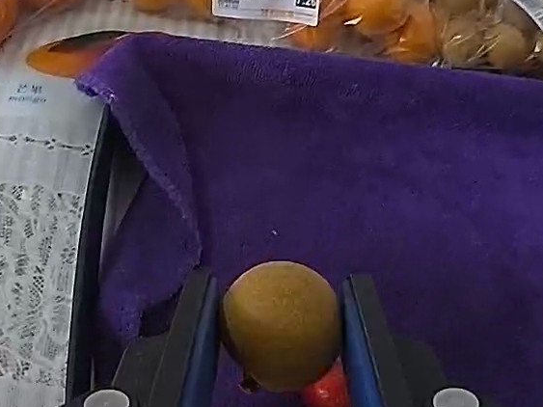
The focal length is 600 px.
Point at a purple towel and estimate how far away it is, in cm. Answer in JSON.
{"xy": [488, 200], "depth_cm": 24.4}
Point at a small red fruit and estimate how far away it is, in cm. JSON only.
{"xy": [327, 399], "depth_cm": 15.1}
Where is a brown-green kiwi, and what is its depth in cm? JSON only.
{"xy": [279, 308], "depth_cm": 10.6}
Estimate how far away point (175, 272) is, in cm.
18.6
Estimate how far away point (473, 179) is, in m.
0.251
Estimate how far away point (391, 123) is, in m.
0.256
